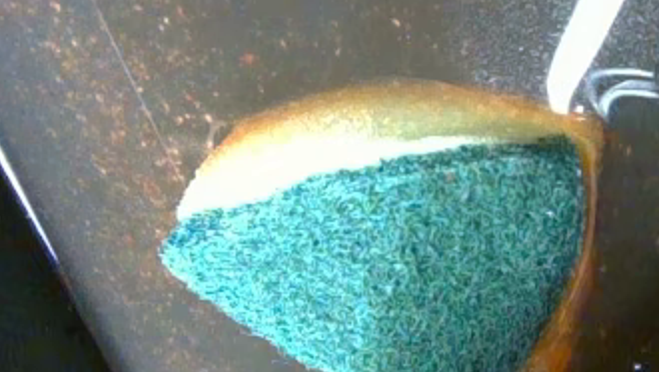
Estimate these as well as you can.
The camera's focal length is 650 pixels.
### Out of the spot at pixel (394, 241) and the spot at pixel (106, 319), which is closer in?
The spot at pixel (394, 241)

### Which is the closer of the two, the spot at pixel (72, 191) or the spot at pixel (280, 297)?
The spot at pixel (280, 297)

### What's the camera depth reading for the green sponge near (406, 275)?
About 73 mm

